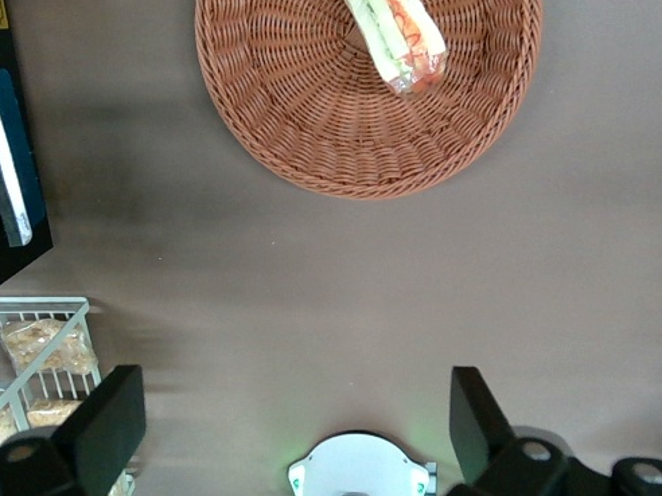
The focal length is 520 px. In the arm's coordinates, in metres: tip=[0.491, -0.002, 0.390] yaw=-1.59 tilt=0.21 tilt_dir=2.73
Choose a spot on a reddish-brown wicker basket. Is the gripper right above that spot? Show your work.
Reddish-brown wicker basket: at (296, 86)
Spot straight below the gripper: (355, 125)
Error right in the image ≈ -0.057 m
Error up in the image ≈ 0.039 m
Image right, in the arm's axes = (cos(yaw), sin(yaw)) = (cos(-1.59), sin(-1.59)) = (-0.019, -1.000)
Image up, in the arm's axes = (-sin(yaw), cos(yaw)) = (1.000, -0.019)
Move = error right × image right + error up × image up = -0.057 × (-0.019, -1.000) + 0.039 × (1.000, -0.019) = (0.040, 0.056) m
Goal = tip + move = (0.491, -0.002) + (0.040, 0.056) = (0.531, 0.054) m
Distance to move = √(0.040² + 0.056²) = 0.069 m
Lined up (within 0.02 m)? 0.069 ≥ 0.02, so no
